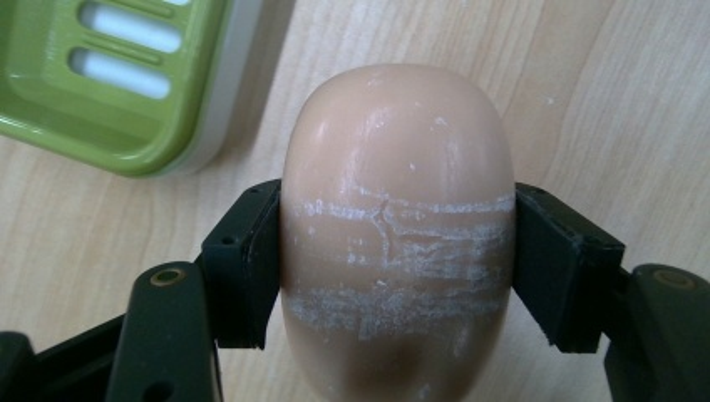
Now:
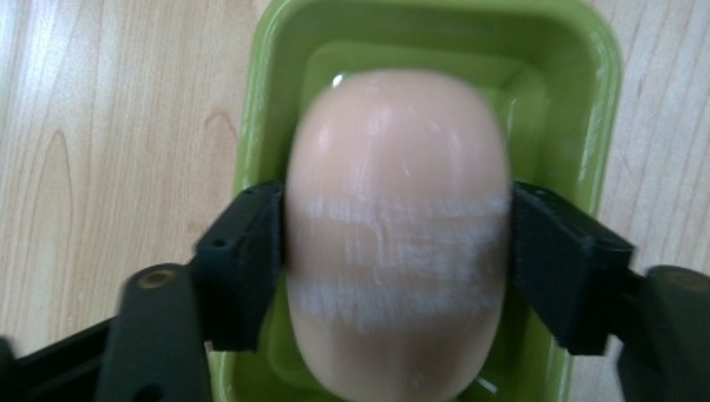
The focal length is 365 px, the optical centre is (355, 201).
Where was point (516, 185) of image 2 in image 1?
on the gripper
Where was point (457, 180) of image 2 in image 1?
moved
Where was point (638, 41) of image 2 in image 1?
out of view
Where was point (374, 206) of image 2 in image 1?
moved
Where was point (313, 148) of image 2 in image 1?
moved
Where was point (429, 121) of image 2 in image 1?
moved
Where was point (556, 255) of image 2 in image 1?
on the gripper
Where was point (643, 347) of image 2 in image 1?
on the gripper
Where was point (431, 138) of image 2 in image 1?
moved
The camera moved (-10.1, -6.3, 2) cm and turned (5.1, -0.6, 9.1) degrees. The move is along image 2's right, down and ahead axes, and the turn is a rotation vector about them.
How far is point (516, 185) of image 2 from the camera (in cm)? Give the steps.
Match in image 1: it moves with the camera, so can't triangulate
Depth by eye: about 8.4 cm
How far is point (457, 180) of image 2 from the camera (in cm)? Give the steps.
Match in image 1: it moved, so can't triangulate
Depth by eye: about 7.3 cm
